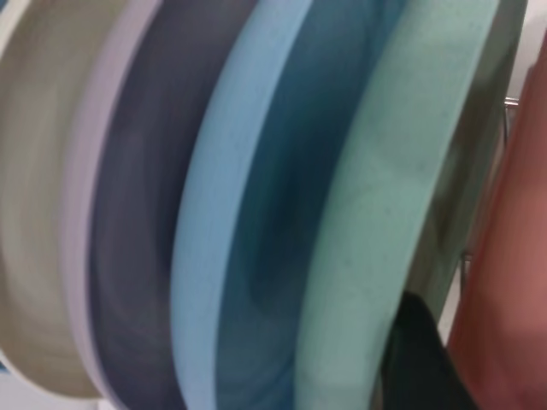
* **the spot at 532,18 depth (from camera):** 26.4 cm
